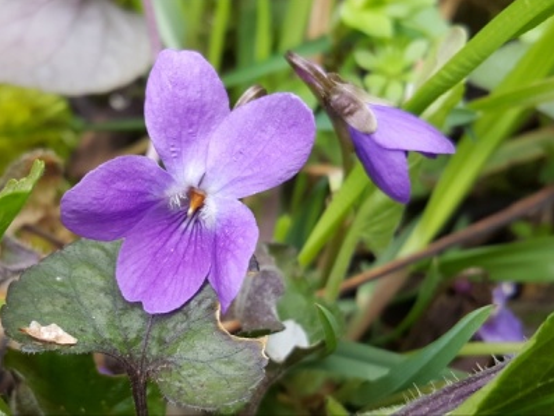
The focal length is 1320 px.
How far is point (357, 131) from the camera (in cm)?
11.9
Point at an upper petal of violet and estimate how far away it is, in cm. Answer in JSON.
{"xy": [183, 110], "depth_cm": 11.1}
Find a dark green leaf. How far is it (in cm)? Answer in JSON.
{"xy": [423, 360], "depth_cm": 12.4}
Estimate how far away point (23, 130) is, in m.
0.18
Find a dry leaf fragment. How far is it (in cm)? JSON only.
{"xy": [49, 334], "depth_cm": 11.1}
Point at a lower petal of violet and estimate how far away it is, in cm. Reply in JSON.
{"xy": [232, 249], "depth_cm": 11.0}
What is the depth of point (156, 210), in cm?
11.6
